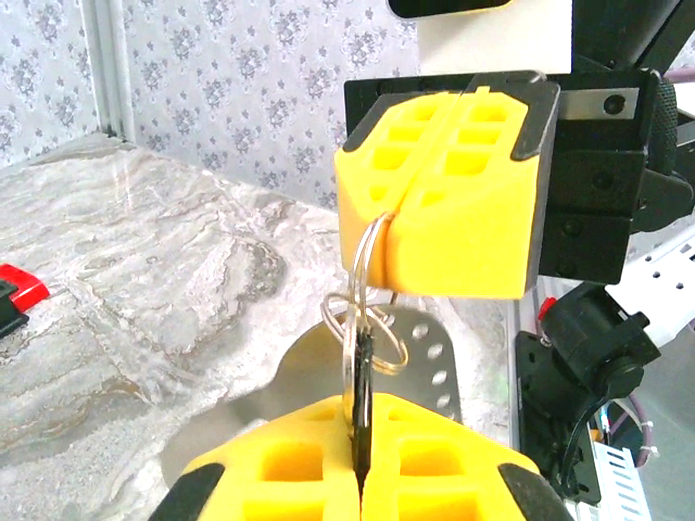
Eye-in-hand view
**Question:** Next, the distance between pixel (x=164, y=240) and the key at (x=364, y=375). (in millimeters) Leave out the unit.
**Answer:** 533

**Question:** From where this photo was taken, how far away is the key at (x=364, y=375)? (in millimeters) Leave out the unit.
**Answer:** 66

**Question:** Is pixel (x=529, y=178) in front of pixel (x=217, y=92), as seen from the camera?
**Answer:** Yes.

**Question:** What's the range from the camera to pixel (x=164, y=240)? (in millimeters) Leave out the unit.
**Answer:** 540

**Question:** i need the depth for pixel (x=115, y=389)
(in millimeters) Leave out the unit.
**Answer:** 370

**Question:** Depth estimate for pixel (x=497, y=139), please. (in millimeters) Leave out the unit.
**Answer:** 101

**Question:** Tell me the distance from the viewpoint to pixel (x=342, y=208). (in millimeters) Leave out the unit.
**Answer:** 105

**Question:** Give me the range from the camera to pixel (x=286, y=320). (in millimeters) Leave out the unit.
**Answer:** 477

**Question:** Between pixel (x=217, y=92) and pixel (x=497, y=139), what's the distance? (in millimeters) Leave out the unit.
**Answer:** 713

